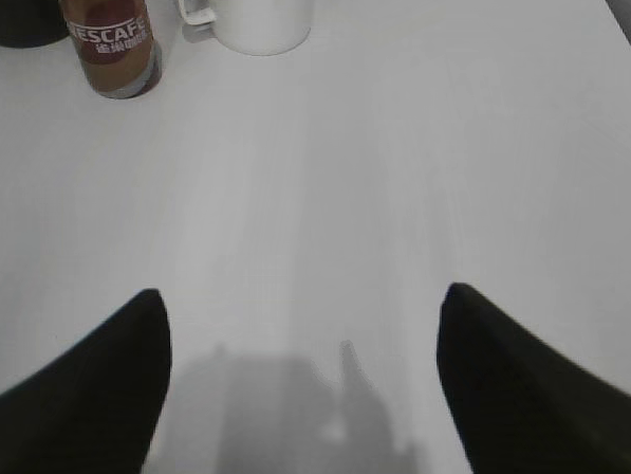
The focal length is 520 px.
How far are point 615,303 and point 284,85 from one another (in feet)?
0.88

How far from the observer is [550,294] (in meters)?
0.31

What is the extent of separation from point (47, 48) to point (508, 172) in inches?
14.42

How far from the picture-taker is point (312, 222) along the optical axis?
0.33 meters

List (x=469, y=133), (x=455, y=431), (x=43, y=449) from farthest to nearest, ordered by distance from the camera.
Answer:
(x=469, y=133), (x=455, y=431), (x=43, y=449)

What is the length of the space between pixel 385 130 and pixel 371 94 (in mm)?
38

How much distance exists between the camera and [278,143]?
0.36 m

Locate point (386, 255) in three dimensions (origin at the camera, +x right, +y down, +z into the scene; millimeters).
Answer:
(43, 11, 317)

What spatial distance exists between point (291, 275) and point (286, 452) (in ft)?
0.31

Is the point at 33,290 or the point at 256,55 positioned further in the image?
the point at 256,55

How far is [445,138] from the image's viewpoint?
1.217 feet

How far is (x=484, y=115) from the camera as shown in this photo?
38.5 cm

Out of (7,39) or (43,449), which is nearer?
(43,449)

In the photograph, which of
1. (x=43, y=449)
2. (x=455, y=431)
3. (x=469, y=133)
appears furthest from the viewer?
(x=469, y=133)

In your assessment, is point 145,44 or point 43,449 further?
point 145,44

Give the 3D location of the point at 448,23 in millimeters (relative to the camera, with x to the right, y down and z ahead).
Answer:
(115, -184, 445)

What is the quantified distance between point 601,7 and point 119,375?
0.53 m

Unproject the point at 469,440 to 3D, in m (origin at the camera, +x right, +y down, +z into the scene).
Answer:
(0.031, 0.040, 0.106)

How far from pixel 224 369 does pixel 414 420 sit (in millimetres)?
101

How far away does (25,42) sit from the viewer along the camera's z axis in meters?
0.41

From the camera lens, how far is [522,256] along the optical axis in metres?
0.32

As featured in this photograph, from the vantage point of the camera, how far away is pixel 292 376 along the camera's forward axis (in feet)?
0.90

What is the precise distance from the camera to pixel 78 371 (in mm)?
84
